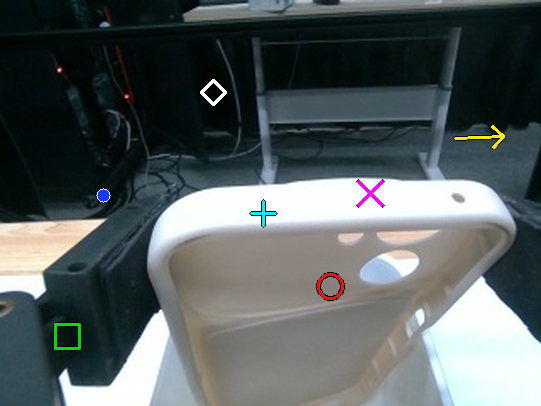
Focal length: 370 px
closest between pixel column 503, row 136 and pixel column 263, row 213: pixel column 263, row 213
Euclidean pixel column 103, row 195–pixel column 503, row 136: 201.0 centimetres
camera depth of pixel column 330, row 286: 9.5 centimetres
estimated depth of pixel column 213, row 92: 173.8 centimetres
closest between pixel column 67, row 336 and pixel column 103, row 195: pixel column 67, row 336
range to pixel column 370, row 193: 7.6 centimetres
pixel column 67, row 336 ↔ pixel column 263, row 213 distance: 4.2 centimetres
